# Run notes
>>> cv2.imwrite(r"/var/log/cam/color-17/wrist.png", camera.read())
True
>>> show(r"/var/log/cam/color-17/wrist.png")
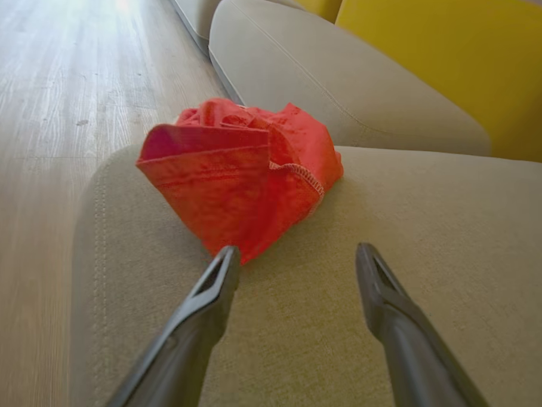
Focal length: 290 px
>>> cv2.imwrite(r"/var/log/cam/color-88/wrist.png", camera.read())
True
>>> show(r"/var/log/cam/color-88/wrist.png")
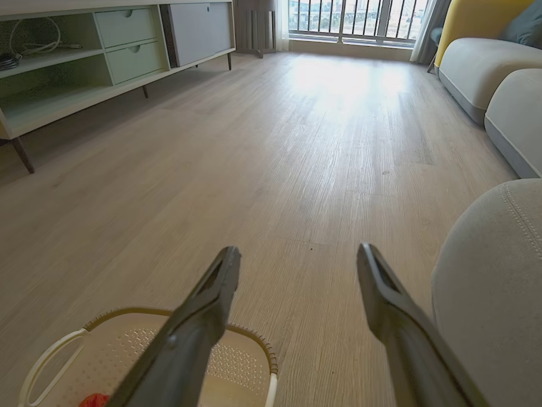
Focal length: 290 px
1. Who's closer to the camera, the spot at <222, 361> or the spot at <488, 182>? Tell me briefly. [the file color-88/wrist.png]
Looks like the spot at <222, 361>.
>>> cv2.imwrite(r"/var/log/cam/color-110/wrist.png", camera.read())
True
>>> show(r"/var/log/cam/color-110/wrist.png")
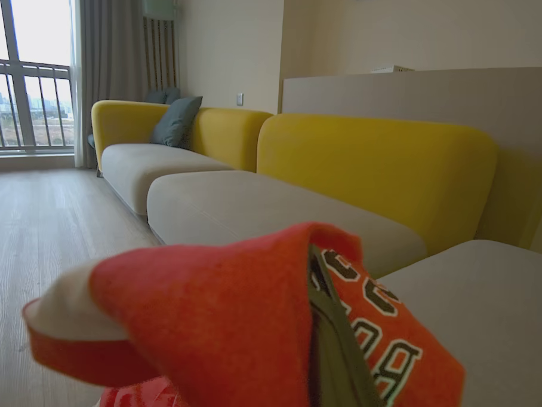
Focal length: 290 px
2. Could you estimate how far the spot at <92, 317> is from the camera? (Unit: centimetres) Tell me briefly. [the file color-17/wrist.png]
The spot at <92, 317> sits about 19 cm away.
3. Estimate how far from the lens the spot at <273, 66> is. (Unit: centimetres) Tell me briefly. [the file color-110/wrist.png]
Looks like 203 cm.
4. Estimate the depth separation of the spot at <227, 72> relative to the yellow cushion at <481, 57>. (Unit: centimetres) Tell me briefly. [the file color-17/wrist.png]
Around 29 cm deeper.
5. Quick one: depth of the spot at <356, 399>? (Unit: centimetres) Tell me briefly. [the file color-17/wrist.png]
Somewhere near 16 cm.
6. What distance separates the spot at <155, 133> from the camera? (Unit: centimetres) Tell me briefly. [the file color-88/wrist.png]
The spot at <155, 133> sits about 144 cm away.
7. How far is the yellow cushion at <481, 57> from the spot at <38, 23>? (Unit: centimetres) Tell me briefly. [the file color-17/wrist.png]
About 178 cm apart.
